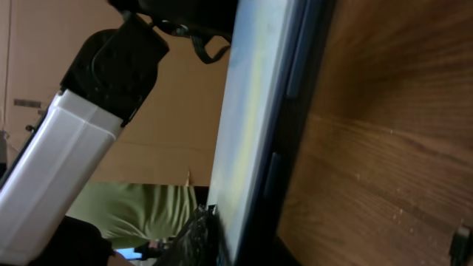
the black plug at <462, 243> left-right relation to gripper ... Right.
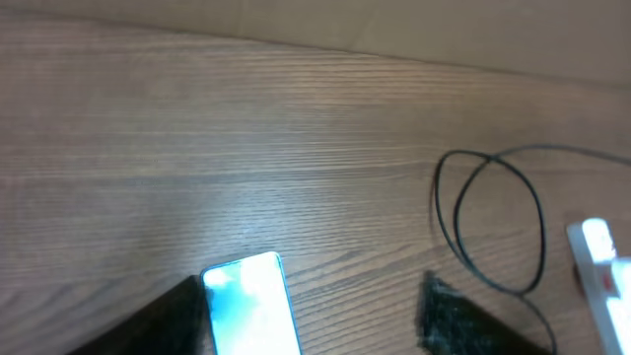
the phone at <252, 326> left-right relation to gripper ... Left.
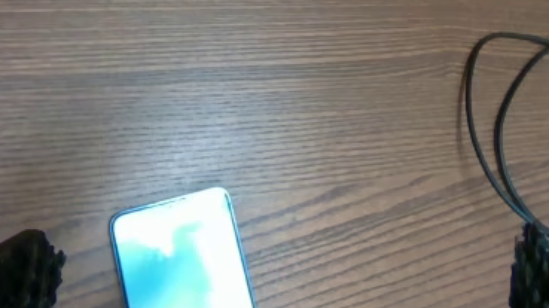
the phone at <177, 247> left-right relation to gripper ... Left.
